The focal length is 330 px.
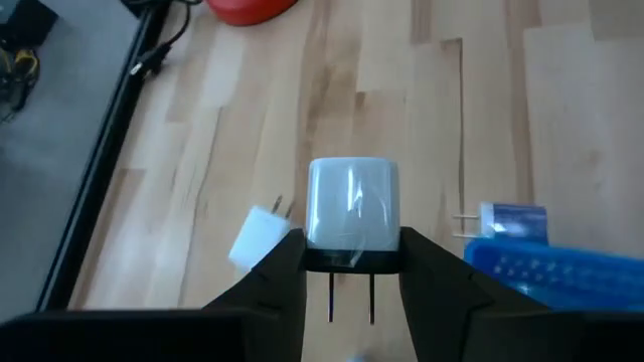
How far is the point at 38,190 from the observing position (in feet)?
6.139

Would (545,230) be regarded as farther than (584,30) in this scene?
No

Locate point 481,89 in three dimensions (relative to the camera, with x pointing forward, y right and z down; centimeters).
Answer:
(24.8, 12.0, -7.2)

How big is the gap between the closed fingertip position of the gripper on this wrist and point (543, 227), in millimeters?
131

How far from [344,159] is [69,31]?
3065 mm

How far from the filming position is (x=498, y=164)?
0.226 metres

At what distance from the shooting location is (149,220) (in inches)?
12.57

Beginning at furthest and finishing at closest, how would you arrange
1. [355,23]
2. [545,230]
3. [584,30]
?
[355,23] → [584,30] → [545,230]

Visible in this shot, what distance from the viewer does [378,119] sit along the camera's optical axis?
10.60 inches

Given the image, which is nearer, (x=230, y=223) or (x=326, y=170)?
(x=326, y=170)

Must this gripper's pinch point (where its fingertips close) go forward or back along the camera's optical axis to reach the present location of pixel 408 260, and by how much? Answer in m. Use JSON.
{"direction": "back", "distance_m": 0.019}

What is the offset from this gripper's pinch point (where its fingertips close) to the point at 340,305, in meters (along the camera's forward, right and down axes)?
(0.121, 0.001, 0.067)

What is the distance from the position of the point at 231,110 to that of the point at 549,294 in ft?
0.980

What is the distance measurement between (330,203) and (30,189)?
2.512m

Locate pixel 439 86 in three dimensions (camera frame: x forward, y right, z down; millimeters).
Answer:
(261, 92, -78)

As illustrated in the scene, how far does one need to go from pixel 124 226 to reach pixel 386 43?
1.023 ft

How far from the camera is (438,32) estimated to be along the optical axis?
10.93 inches

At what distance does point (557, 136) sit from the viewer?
0.219m

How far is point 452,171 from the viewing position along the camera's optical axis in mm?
235

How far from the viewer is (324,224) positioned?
0.294 ft

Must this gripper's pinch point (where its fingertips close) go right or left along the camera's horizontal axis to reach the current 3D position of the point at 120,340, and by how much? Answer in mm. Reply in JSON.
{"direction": "left", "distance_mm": 33}

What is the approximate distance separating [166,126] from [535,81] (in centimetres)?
34.9

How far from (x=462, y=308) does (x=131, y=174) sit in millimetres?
372

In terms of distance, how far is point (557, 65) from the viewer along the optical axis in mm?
235

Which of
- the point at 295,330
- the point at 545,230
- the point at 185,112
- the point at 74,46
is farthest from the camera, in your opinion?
the point at 74,46

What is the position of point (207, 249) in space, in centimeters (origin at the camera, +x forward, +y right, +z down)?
(28.4, -10.2, 5.8)

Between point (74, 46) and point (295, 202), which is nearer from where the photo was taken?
point (295, 202)
